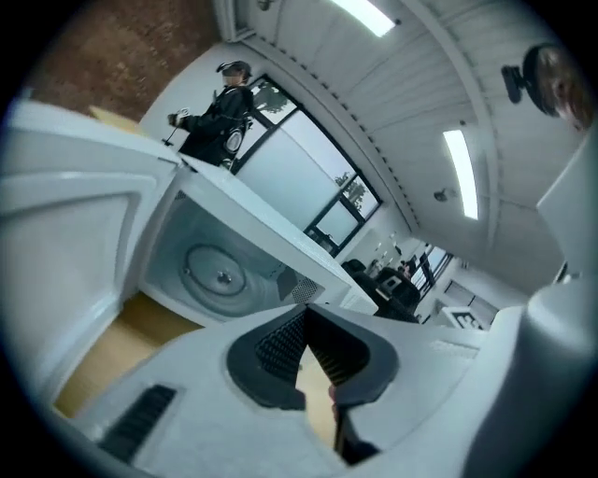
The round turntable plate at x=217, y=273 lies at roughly 0.31 meters from the camera.
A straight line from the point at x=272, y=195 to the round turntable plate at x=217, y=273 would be 1.82 meters long.
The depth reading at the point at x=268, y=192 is 1.95 meters.
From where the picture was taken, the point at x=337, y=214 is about 2.28 meters away.
